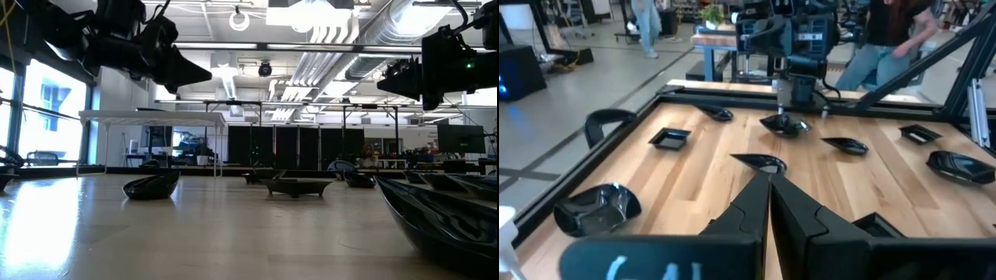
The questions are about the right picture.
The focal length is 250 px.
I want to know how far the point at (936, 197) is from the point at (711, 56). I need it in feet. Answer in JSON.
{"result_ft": 5.3}
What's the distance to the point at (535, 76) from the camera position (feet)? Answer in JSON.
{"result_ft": 10.5}
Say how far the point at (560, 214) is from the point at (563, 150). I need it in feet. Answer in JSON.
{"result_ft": 7.3}
